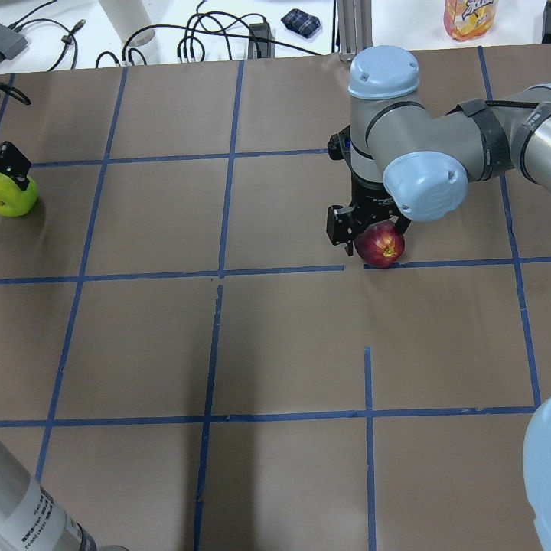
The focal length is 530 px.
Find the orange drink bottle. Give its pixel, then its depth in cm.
(463, 21), 114.8 cm
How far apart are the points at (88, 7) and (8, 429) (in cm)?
102.2
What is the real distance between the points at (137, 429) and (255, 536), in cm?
23.7
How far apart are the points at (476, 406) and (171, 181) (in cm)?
66.1
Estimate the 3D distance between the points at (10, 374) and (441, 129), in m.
0.759
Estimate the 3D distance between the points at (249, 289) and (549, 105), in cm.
54.3
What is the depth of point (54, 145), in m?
1.035
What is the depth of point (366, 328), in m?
0.838
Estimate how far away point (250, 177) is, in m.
0.973
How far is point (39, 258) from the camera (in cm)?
92.8
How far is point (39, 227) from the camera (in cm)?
95.0
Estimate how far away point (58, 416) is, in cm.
80.6
